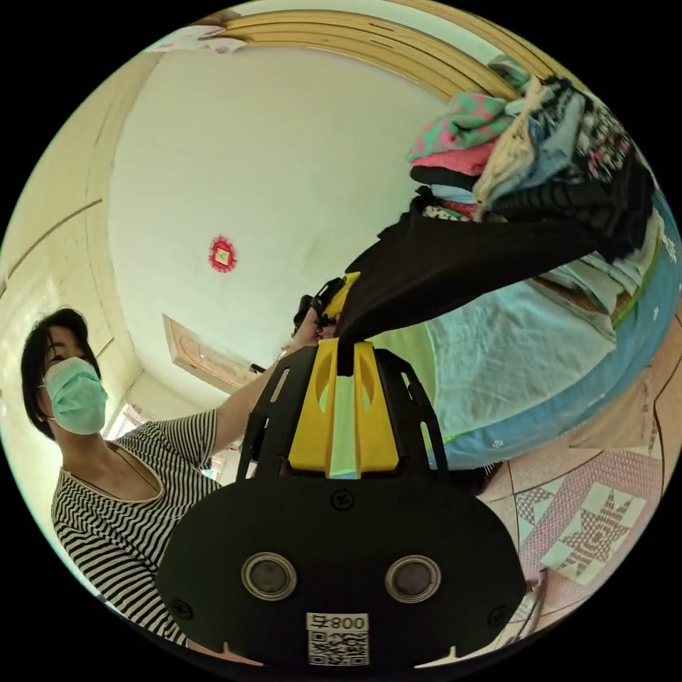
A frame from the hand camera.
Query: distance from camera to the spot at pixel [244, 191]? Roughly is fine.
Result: Around 0.66 m.
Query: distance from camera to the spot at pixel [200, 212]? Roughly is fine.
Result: Around 0.71 m.
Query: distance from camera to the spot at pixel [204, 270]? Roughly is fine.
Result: Around 0.95 m.
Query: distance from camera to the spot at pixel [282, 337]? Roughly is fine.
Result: Around 1.26 m.
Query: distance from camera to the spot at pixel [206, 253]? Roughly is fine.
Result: Around 0.88 m.
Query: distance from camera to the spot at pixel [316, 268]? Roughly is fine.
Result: Around 0.91 m.
